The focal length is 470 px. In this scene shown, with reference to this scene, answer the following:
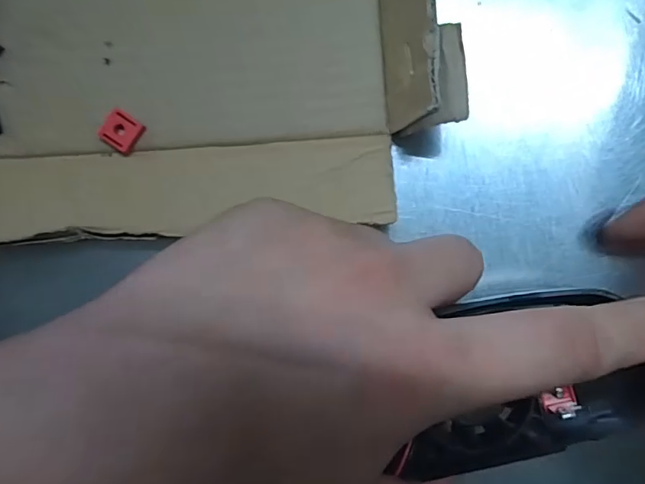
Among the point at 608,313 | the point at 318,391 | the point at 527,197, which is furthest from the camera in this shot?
the point at 527,197

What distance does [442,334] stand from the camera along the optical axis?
0.380 ft

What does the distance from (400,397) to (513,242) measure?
0.096m

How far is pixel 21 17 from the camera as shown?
0.183 m

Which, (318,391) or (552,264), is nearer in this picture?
(318,391)

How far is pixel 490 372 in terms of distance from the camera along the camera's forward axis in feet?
0.384

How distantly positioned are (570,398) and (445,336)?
0.239 ft

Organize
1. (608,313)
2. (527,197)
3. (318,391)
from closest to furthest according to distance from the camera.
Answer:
1. (318,391)
2. (608,313)
3. (527,197)

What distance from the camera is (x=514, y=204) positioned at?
0.588ft

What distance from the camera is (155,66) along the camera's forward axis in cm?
18.7

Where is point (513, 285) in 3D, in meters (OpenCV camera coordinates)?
(0.074, 0.017, 0.181)

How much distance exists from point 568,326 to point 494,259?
6.2 cm

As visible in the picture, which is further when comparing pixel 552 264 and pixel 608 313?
pixel 552 264

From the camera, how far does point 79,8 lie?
183 millimetres

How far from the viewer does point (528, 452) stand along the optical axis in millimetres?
149

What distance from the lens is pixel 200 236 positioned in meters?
0.133

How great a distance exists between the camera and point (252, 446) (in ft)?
0.333

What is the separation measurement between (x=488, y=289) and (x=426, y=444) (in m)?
0.062

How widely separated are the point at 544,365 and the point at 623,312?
34mm

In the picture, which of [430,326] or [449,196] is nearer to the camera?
[430,326]

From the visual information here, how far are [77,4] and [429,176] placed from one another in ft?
0.495

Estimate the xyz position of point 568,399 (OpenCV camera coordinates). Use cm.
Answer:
(8.2, 5.2, 15.6)

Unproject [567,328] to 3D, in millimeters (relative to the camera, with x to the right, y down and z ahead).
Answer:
(63, 22, 121)
